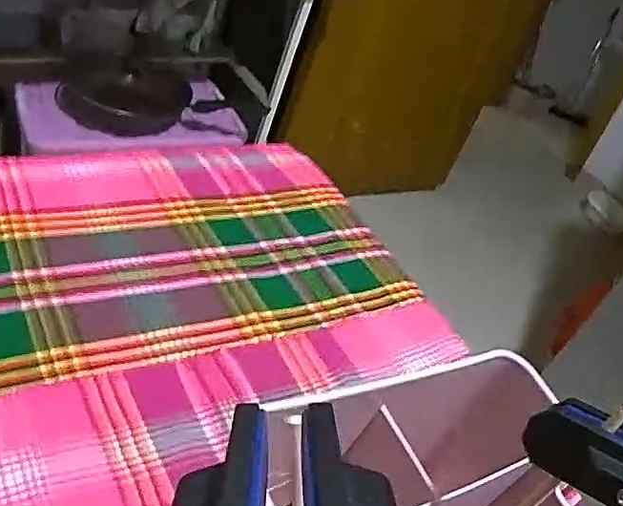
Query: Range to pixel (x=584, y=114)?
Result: 361.7 cm
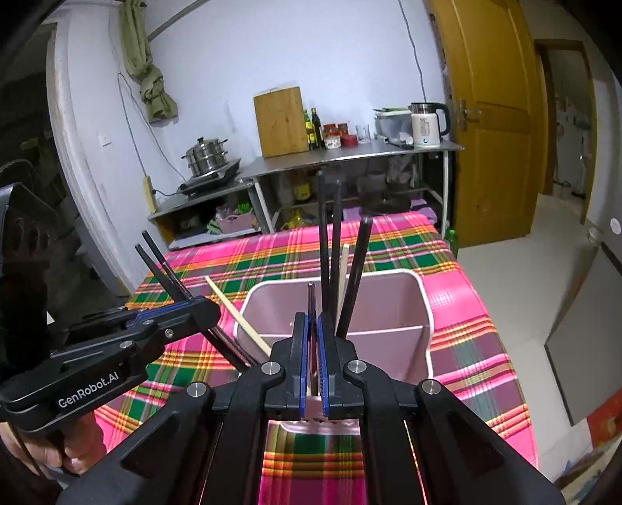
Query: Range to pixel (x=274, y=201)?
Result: 144.1 cm
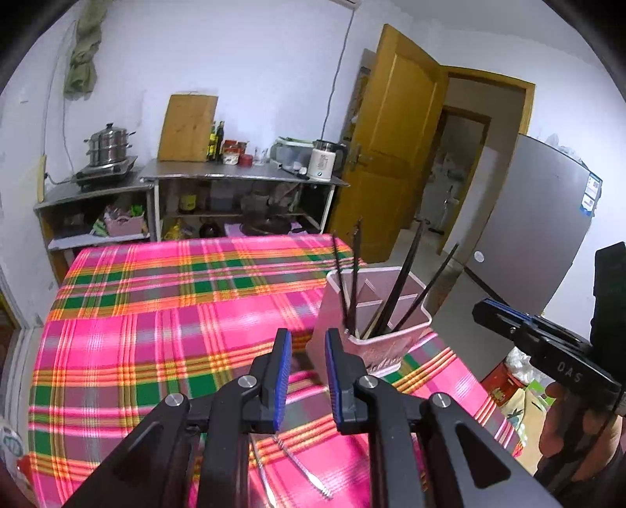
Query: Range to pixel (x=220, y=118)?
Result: 122.3 cm
